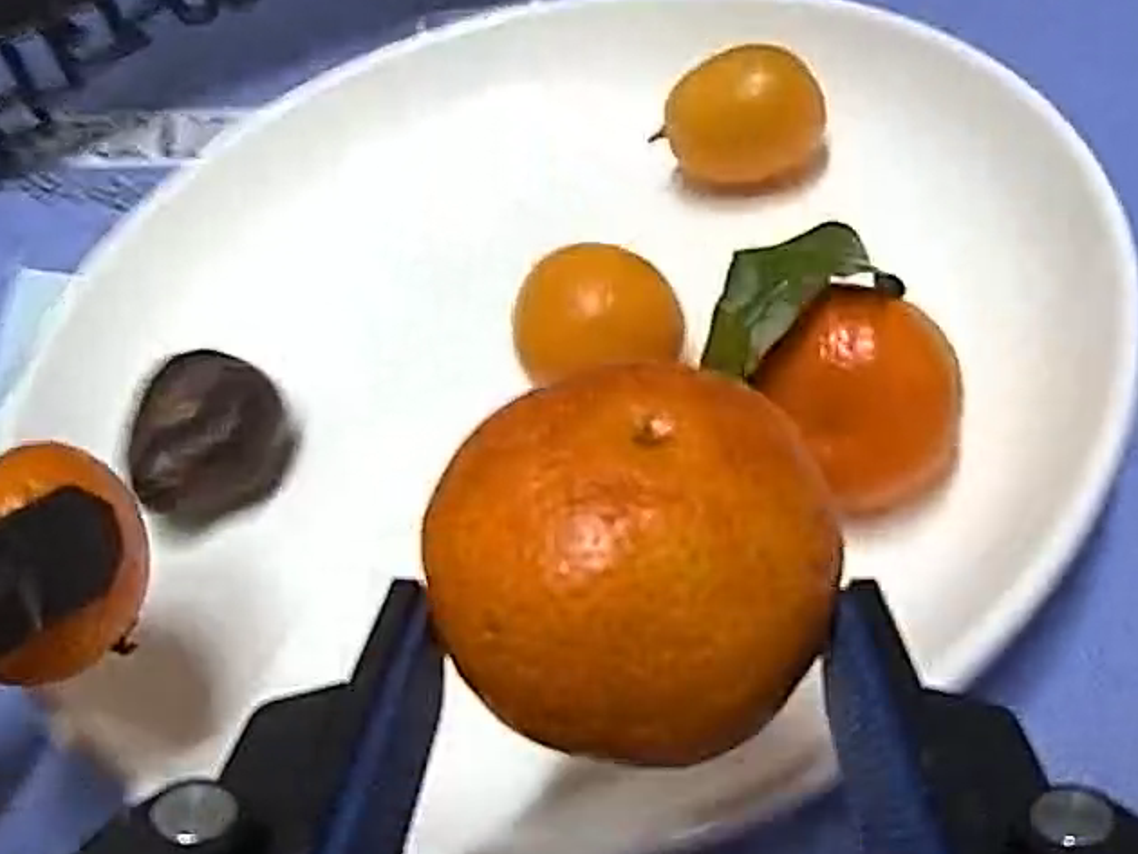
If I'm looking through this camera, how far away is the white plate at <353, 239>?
30.3 cm
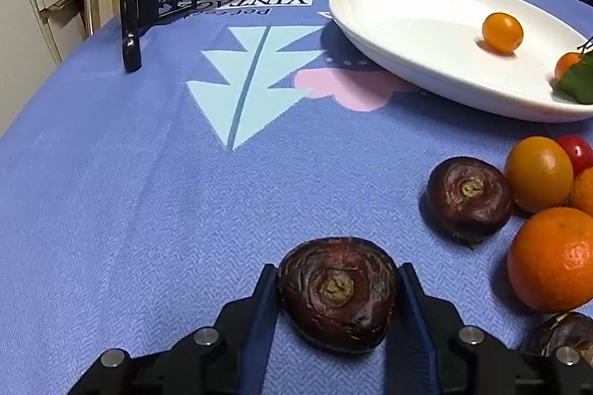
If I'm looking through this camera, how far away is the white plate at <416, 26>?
27.0 cm
